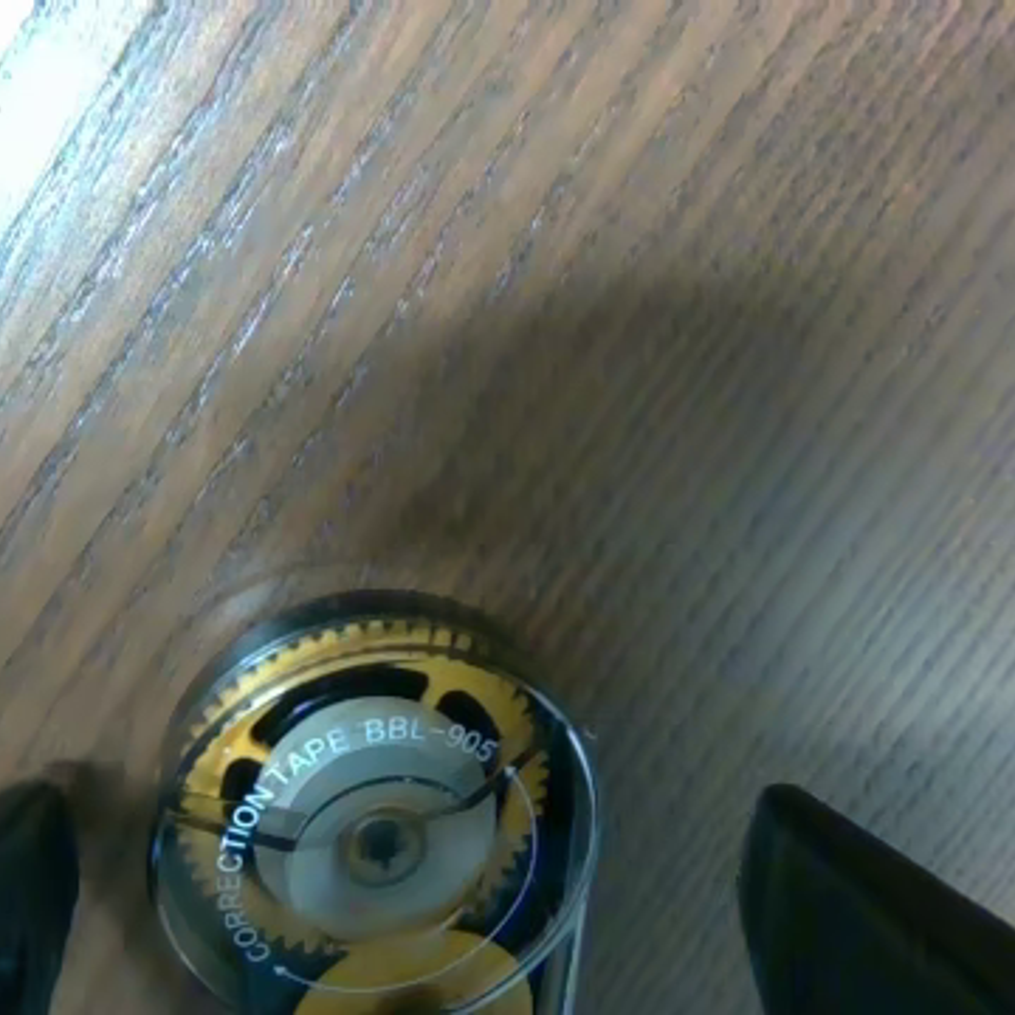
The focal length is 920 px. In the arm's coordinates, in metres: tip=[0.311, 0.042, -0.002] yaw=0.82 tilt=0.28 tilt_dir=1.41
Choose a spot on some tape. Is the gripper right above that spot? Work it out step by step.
Tape: pixel (370, 804)
Going straight down, the gripper lands at: (385, 816)
Error right in the picture ~ -0.002 m
Error up in the picture ~ 0.002 m
Picture right, in the arm's axes = (cos(yaw), sin(yaw)) = (cos(0.82), sin(0.82)) = (0.682, 0.731)
Picture up, in the arm's axes = (-sin(yaw), cos(yaw)) = (-0.731, 0.682)
Move = error right * picture right + error up * picture up = -0.002 * (0.682, 0.731) + 0.002 * (-0.731, 0.682) = (-0.003, 0.000) m
Target = tip + move = (0.311, 0.042) + (-0.003, 0.000) = (0.308, 0.042) m
Distance to move = sqrt((-0.003)**2 + 0.000**2) = 0.003 m
Lined up (within 0.02 m)? 0.003 < 0.02, so yes
